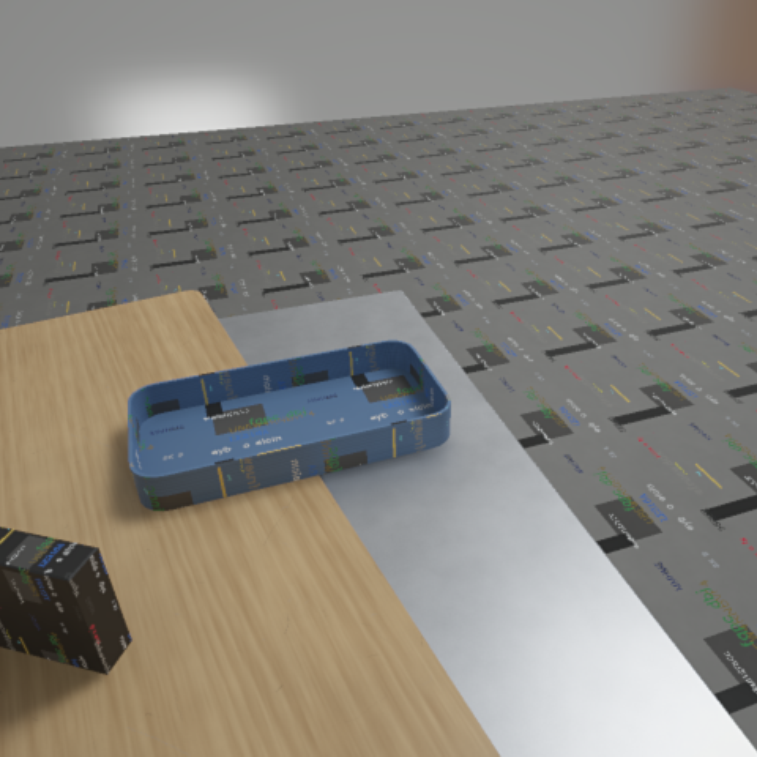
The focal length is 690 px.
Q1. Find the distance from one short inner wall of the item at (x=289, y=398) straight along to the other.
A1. 8.4 inches

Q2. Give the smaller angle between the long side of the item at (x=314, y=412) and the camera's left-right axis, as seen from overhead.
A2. 17°

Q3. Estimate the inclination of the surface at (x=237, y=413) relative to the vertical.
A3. 90°

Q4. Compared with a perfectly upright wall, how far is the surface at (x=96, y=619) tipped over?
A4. 0°

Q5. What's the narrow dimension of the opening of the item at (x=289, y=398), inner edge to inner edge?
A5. 4.3 inches

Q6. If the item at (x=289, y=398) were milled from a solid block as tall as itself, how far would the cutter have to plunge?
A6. 1.0 inches

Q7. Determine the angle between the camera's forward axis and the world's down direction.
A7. 57°

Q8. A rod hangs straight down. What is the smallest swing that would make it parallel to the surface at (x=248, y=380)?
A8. 0°

